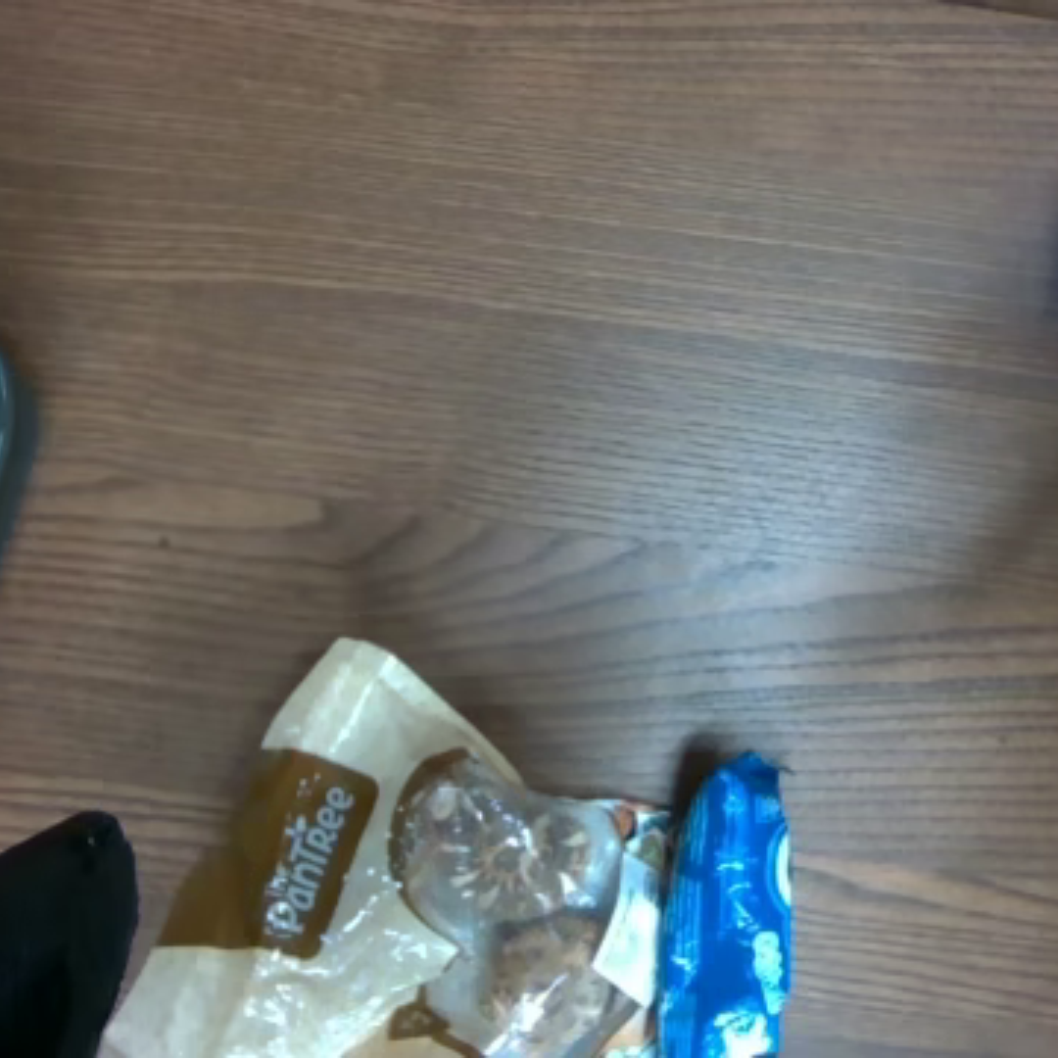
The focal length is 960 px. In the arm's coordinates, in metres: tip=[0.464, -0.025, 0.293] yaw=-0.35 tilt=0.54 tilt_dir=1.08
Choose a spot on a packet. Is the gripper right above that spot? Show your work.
Packet: pixel (415, 921)
Going straight down, the gripper lands at: (560, 669)
Error right in the picture ~ -0.053 m
Error up in the picture ~ -0.089 m
Picture right, in the arm's axes = (cos(yaw), sin(yaw)) = (cos(-0.35), sin(-0.35)) = (0.939, -0.343)
Picture up, in the arm's axes = (-sin(yaw), cos(yaw)) = (0.343, 0.939)
Move = error right * picture right + error up * picture up = -0.053 * (0.939, -0.343) + (-0.089) * (0.343, 0.939) = (-0.080, -0.065) m
New position = tip + move = (0.464, -0.025) + (-0.080, -0.065) = (0.384, -0.090) m
Distance to move = sqrt((-0.080)**2 + (-0.065)**2) = 0.103 m
Lined up (within 0.02 m)? 0.103 >= 0.02, so no
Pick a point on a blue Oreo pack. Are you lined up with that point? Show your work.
Blue Oreo pack: pixel (727, 906)
Going straight down, the gripper lands at: (560, 669)
Error right in the picture ~ 0.062 m
Error up in the picture ~ -0.084 m
Picture right, in the arm's axes = (cos(yaw), sin(yaw)) = (cos(-0.35), sin(-0.35)) = (0.939, -0.343)
Picture up, in the arm's axes = (-sin(yaw), cos(yaw)) = (0.343, 0.939)
Move = error right * picture right + error up * picture up = 0.062 * (0.939, -0.343) + (-0.084) * (0.343, 0.939) = (0.029, -0.100) m
New position = tip + move = (0.464, -0.025) + (0.029, -0.100) = (0.493, -0.125) m
Distance to move = sqrt(0.029**2 + (-0.100)**2) = 0.104 m
Lined up (within 0.02 m)? 0.104 >= 0.02, so no
